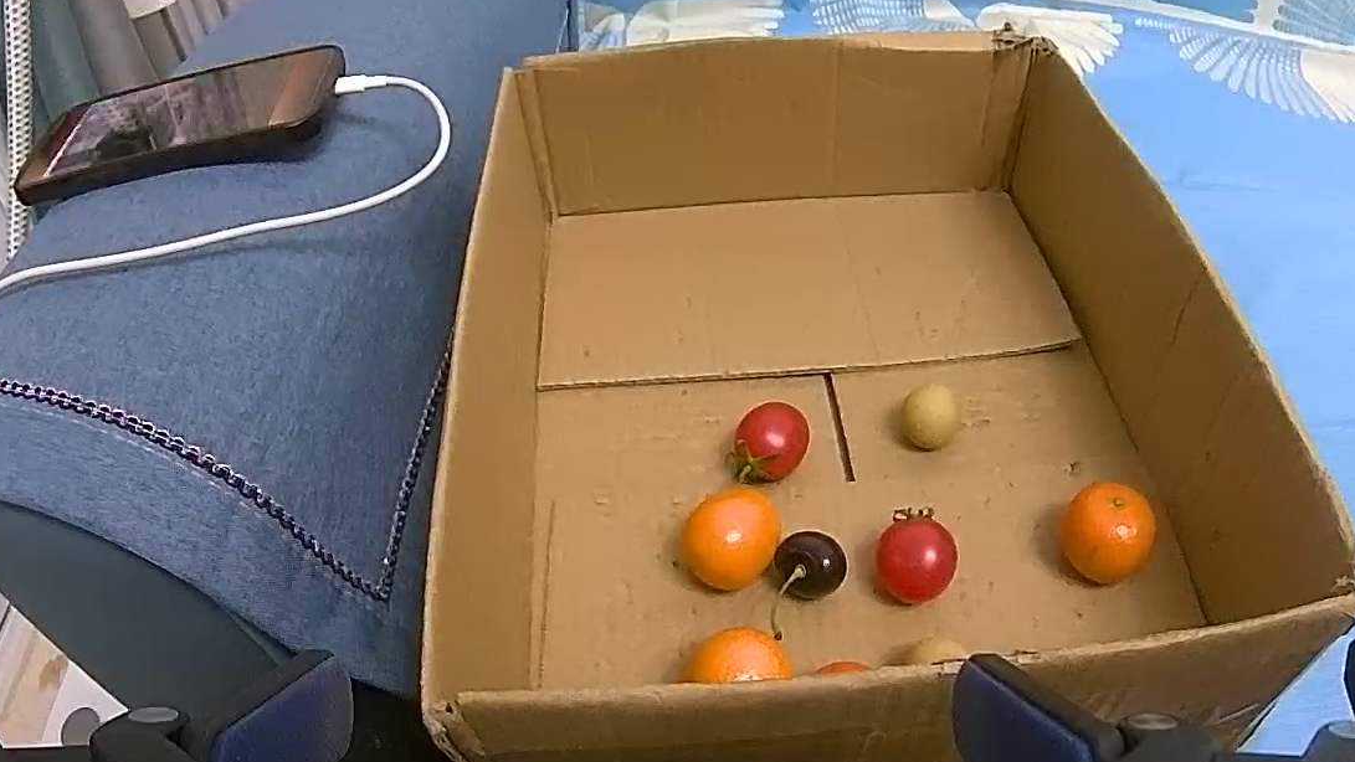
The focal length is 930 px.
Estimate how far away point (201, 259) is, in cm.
31.8
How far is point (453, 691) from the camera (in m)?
0.24
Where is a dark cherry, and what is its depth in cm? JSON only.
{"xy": [811, 562], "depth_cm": 33.8}
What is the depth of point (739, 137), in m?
0.48
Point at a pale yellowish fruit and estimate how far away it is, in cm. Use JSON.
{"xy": [929, 417], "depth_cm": 38.2}
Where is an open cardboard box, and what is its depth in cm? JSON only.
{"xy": [1231, 355], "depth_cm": 29.2}
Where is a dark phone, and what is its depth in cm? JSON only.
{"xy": [181, 122], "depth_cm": 35.9}
